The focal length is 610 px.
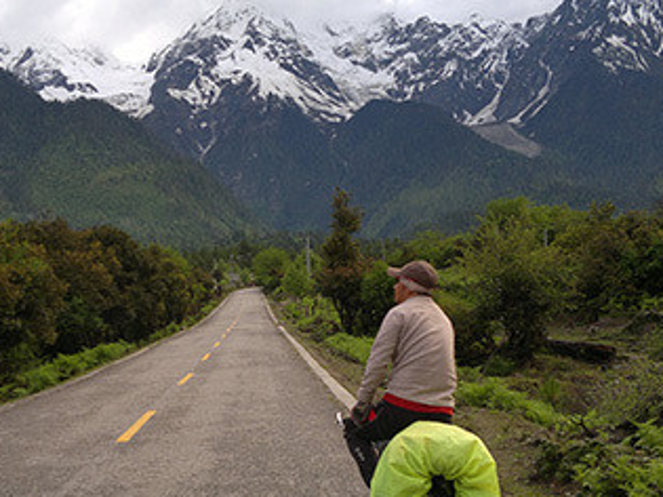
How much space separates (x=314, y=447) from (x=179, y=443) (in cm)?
184

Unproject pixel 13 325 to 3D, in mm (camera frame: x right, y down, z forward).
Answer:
(-9331, 2260, 17001)

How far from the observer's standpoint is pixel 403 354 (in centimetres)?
409

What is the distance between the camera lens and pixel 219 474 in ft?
20.9

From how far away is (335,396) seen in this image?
11468 millimetres

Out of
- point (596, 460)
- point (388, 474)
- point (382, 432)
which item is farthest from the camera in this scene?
point (596, 460)

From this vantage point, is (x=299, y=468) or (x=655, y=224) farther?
(x=655, y=224)

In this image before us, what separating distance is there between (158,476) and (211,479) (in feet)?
1.93

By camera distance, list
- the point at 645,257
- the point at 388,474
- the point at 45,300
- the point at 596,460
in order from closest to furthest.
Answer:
the point at 388,474
the point at 596,460
the point at 45,300
the point at 645,257

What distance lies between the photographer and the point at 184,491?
19.0ft

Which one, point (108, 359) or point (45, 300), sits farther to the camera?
point (108, 359)

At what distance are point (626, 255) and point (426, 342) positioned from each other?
39049mm

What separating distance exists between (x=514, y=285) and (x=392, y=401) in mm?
20455

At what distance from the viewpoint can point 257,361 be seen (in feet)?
63.7

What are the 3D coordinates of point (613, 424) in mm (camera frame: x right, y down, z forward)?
(3592, 2283, 8280)

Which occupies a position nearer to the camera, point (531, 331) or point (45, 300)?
point (45, 300)

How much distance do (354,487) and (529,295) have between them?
18987 mm

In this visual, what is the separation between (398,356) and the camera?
4124 millimetres

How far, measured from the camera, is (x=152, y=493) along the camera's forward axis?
5707 millimetres

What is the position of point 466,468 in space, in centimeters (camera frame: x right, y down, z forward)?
(73, 122, 344)

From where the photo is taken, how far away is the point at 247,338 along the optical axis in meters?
31.1

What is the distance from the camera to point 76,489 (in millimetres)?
5808

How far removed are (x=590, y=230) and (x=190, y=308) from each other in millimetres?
40931
